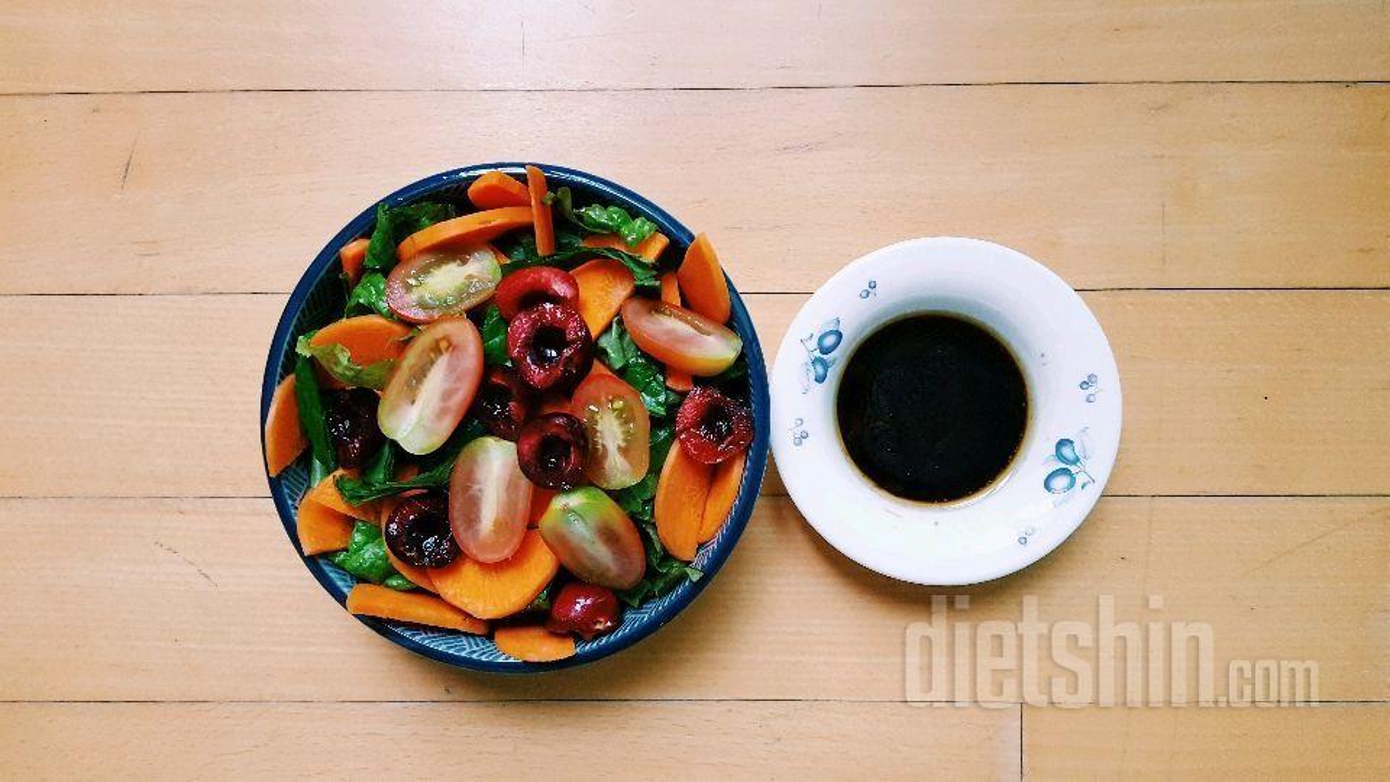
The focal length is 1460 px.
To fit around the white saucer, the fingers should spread 0.110m.
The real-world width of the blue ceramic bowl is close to 0.151m.
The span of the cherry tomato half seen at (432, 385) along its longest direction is 0.041m.
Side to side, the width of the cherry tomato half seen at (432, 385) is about 0.023m.
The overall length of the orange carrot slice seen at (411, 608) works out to 0.042m.
